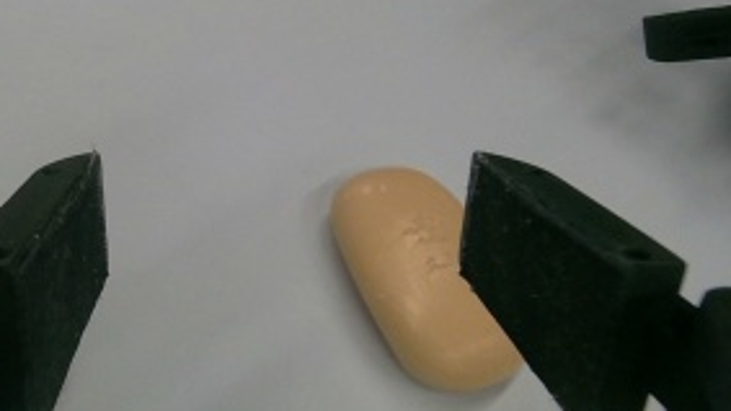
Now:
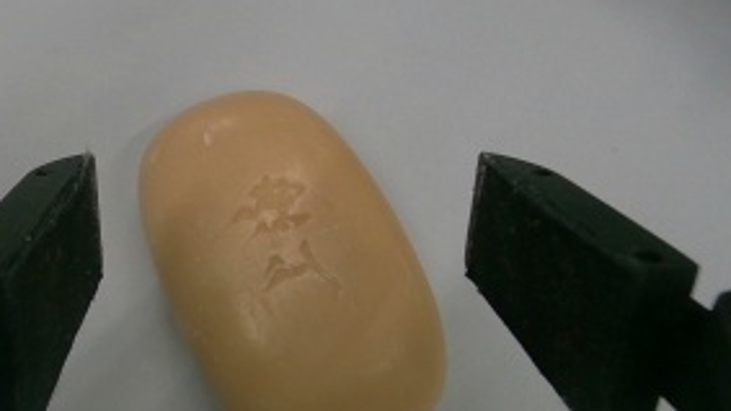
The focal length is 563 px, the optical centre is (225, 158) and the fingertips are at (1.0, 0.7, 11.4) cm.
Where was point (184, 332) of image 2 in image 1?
[368, 299]
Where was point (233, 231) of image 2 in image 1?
[403, 240]
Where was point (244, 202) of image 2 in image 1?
[408, 225]
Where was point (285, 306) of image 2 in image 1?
[439, 283]
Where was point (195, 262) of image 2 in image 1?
[379, 255]
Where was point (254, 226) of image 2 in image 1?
[416, 239]
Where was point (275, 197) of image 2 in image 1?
[427, 224]
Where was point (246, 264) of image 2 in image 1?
[414, 259]
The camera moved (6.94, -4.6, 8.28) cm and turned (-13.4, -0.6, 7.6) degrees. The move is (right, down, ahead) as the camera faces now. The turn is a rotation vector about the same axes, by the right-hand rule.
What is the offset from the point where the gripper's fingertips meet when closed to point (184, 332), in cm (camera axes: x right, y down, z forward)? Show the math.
Match in image 1: (368, 299)
Lens distortion: small
With the camera's turn undone = (368, 299) rotated by (13.4, 0.6, -7.6) degrees = (379, 145)
Shift in x = 379 − 184 = 195 px
Pixels from centre = 379 − 225 = 154 px
Depth = (focal length × move right − pixels from centre × move ahead) / shift = (563 × 6.94 − 154 × 8.28) / 195 = (3907.22 − 1275.12) / 195 = 2632.1 / 195 = 13.5 cm
Right of the camera = (x − centre x) × depth / focal length = (184 − 225) × 13.5 / 563 = -1.0 cm
Down from the camera = (y − centre y) × depth / focal length = (332 − 158) × 13.5 / 563 = 4.2 cm
From the fingertips = (right, down, depth) − fingertips = (-1.0, 4.2, 13.5) − (1.0, 0.7, 11.4) = (-2.0, 3.5, 2.1) cm
Would closing now pinch that exact spot? no
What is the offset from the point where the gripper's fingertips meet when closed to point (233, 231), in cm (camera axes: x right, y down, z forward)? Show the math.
Match in image 1: (403, 240)
Lens distortion: small
With the camera's turn undone = (403, 240) rotated by (13.4, 0.6, -7.6) degrees = (410, 83)
Shift in x = 410 − 233 = 177 px
Pixels from centre = 410 − 225 = 185 px
Depth = (focal length × move right − pixels from centre × move ahead) / shift = (563 × 6.94 − 185 × 8.28) / 177 = (3907.22 − 1531.8) / 177 = 2375.42 / 177 = 13.4 cm
Right of the camera = (x − centre x) × depth / focal length = (233 − 225) × 13.4 / 563 = 0.2 cm
Down from the camera = (y − centre y) × depth / focal length = (231 − 158) × 13.4 / 563 = 1.7 cm
From the fingertips = (right, down, depth) − fingertips = (0.2, 1.7, 13.4) − (1.0, 0.7, 11.4) = (-0.8, 1.0, 2.0) cm
Would closing now pinch that exact spot? no
